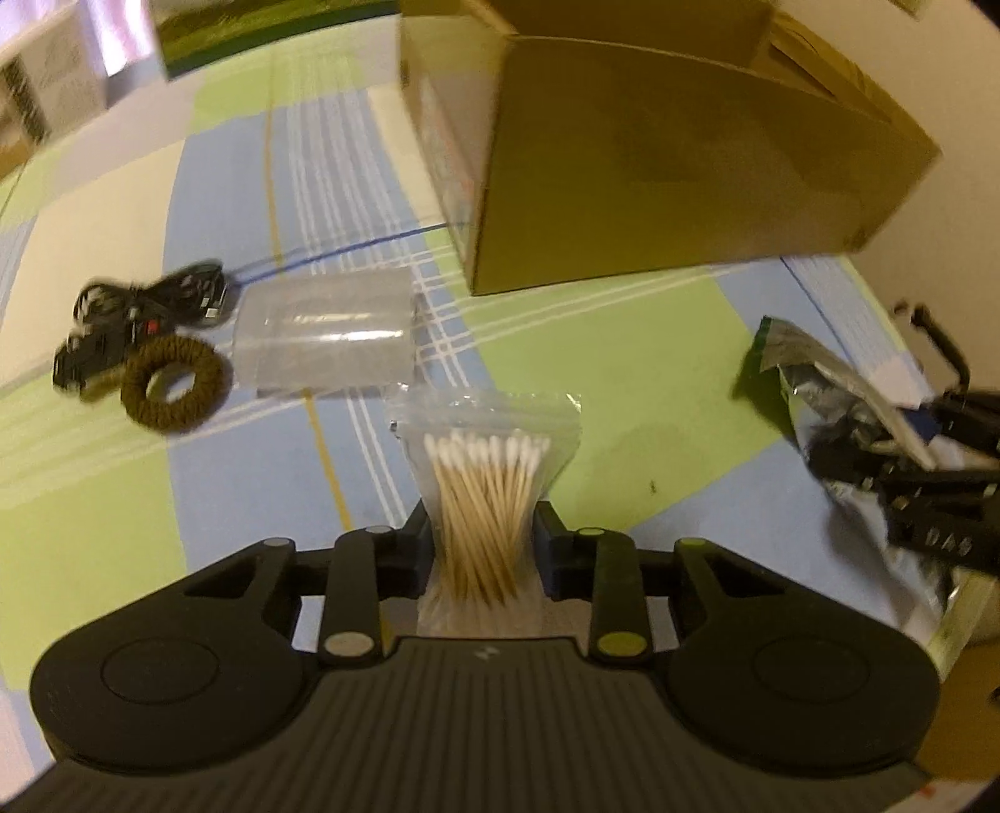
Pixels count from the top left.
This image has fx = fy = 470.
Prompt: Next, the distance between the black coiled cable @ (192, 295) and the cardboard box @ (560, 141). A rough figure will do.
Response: 177 millimeters

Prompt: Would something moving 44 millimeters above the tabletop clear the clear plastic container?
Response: Yep

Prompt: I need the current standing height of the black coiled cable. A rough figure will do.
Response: 18 millimeters

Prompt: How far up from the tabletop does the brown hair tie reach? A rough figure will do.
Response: 20 millimeters

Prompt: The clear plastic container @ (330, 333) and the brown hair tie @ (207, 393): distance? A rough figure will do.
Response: 61 millimeters

